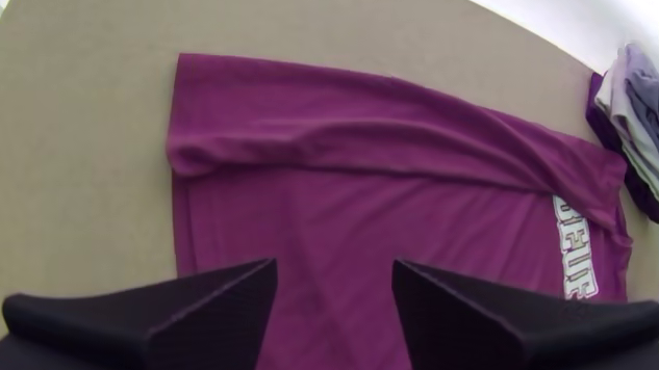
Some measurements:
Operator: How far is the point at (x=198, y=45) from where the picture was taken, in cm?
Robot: Close to 29.0 cm.
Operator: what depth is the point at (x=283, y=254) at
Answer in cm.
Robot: Approximately 27.4 cm.
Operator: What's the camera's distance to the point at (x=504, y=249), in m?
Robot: 0.361 m, roughly.
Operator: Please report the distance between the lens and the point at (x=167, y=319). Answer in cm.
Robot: The camera is 4.8 cm from the point at (x=167, y=319).
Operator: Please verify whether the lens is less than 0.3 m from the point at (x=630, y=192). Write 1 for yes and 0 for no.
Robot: 0
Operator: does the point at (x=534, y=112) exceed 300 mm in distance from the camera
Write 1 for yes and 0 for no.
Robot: 1
